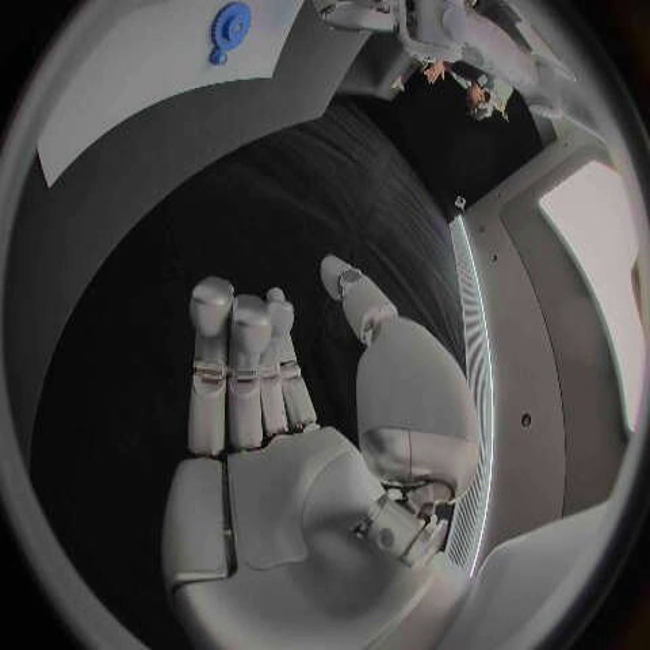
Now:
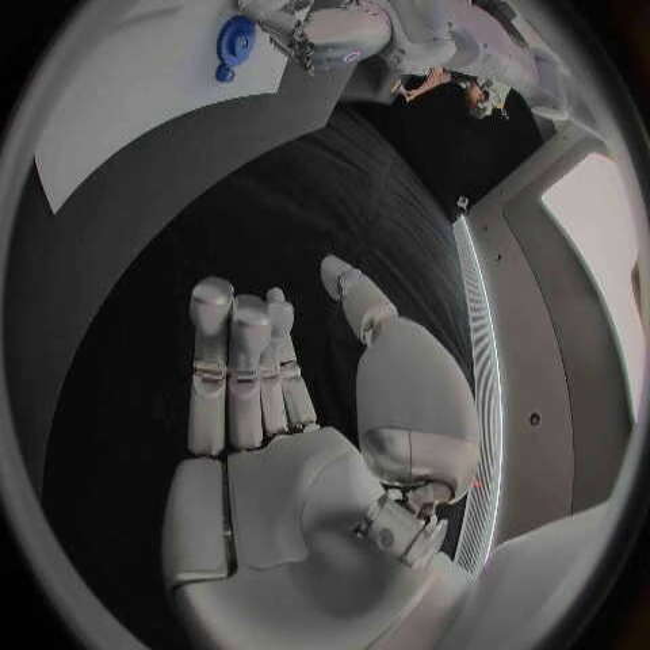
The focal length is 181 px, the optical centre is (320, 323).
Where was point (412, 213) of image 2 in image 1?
[409, 210]
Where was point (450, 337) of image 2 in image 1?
[444, 336]
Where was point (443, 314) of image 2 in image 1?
[438, 313]
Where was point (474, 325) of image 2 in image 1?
[468, 324]
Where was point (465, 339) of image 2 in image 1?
[458, 338]
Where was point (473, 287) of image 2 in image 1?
[468, 287]
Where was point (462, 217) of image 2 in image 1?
[459, 217]
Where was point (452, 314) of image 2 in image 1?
[447, 313]
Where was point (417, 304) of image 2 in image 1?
[412, 301]
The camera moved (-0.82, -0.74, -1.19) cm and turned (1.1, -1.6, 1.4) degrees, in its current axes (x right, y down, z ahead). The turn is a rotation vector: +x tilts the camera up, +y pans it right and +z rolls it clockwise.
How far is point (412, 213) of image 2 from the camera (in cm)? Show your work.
In image 1: (409, 210)
Lens distortion: too large to triangulate
Estimated depth ≈ 152.0 cm
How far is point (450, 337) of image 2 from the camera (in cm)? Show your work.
In image 1: (444, 336)
Lens distortion: too large to triangulate
Estimated depth ≈ 127.2 cm
